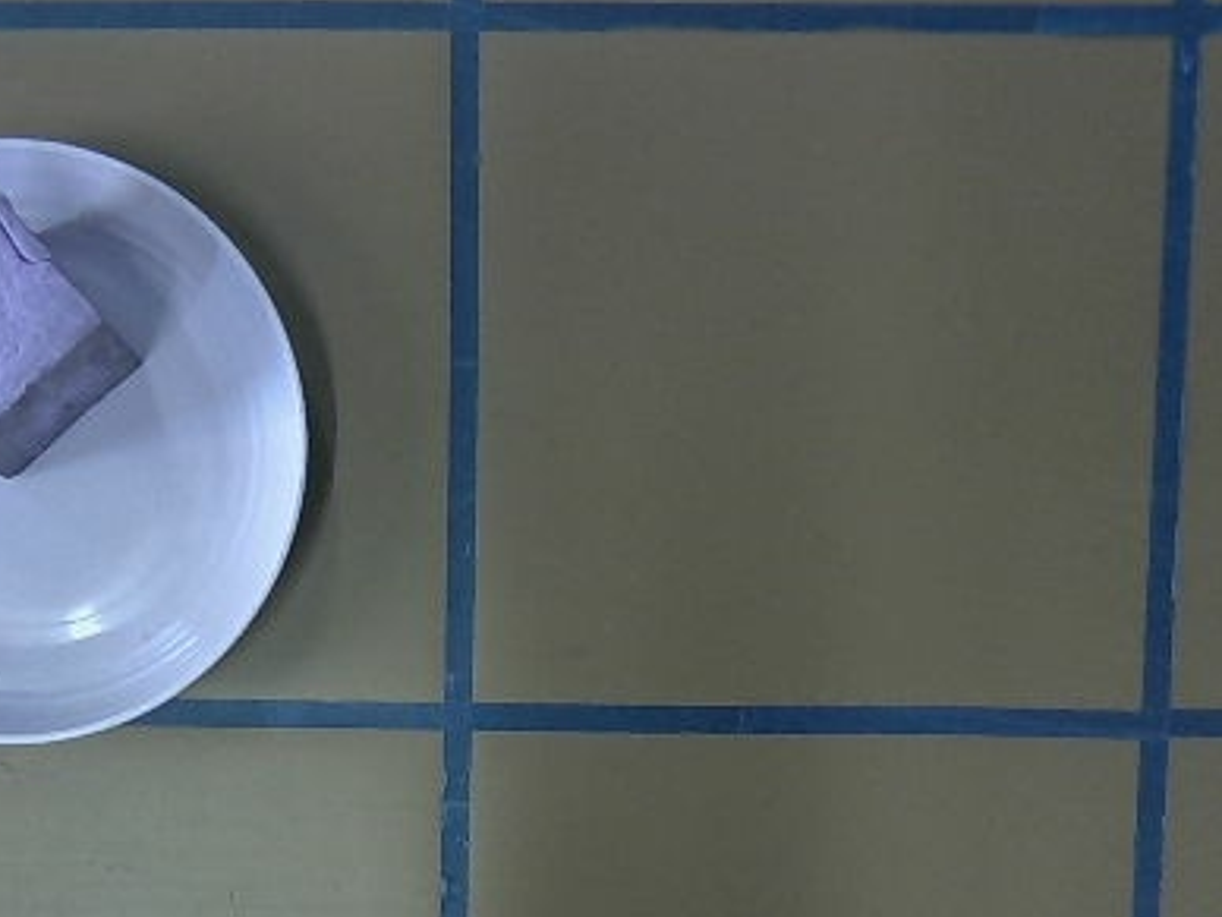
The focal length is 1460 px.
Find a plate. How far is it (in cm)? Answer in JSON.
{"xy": [36, 609], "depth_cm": 50.7}
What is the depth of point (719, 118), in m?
0.494
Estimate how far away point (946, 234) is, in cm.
49.4
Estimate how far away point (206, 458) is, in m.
0.502
